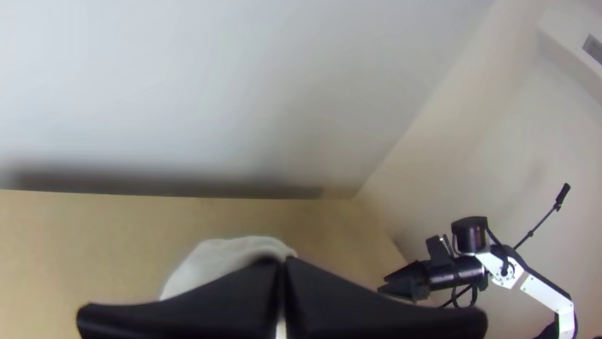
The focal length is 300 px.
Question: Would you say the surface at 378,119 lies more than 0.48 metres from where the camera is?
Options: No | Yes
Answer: Yes

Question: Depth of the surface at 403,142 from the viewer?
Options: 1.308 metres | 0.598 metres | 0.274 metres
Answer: 1.308 metres

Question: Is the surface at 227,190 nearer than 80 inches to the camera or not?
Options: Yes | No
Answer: Yes

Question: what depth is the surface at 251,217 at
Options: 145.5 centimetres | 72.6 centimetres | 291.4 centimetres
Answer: 72.6 centimetres

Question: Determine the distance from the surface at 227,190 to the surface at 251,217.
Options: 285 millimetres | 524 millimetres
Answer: 285 millimetres

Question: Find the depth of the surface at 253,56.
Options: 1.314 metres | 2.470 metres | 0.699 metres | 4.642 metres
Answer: 0.699 metres

